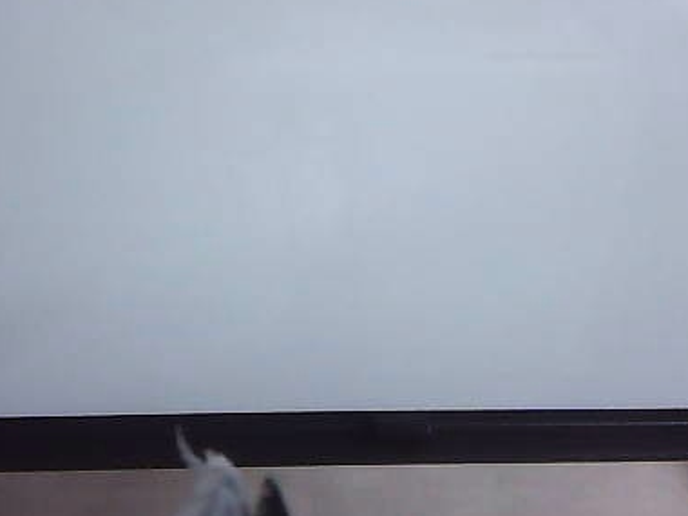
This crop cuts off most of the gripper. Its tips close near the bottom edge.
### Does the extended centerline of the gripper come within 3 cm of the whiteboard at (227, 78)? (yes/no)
no

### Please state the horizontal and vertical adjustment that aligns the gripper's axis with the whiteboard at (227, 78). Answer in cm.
4.0 to the left and 6.6 down

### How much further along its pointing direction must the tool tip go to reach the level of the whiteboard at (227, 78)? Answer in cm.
29.8

